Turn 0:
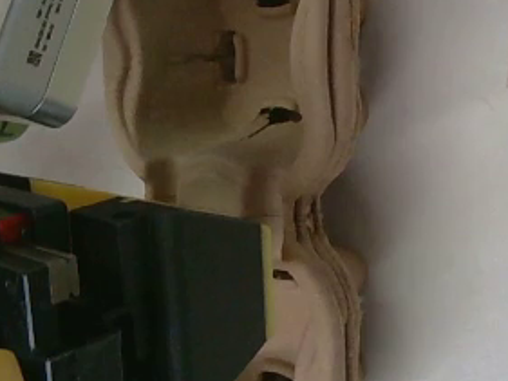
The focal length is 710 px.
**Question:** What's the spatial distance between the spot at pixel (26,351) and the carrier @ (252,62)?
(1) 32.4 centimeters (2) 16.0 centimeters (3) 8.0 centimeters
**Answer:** 2

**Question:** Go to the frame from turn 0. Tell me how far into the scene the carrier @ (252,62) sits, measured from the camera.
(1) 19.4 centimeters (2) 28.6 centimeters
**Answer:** 2

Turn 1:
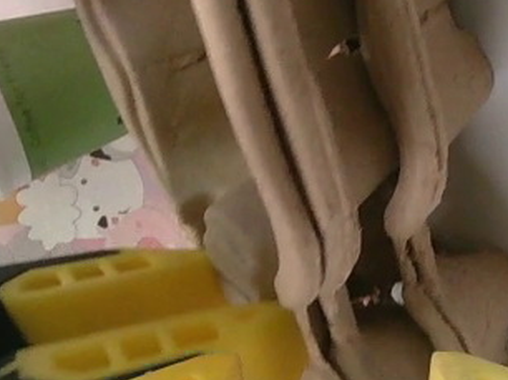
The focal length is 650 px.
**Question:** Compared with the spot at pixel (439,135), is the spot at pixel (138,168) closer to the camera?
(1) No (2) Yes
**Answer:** 1

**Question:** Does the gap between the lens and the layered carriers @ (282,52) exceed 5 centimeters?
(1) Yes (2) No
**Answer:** 1

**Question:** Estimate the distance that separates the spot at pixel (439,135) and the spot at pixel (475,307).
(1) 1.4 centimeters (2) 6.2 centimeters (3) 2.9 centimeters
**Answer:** 2

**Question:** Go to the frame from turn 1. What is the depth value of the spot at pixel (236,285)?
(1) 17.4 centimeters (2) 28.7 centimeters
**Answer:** 1

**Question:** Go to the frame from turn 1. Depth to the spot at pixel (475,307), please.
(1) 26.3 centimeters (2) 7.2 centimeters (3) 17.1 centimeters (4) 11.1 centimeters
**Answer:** 3

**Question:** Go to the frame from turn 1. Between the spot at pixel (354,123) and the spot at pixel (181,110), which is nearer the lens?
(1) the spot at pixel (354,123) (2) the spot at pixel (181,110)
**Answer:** 1

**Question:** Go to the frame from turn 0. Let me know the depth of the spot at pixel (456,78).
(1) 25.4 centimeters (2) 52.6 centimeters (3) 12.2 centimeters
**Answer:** 1

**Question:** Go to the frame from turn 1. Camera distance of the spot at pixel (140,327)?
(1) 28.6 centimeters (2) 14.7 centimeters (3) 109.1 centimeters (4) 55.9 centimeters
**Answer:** 2

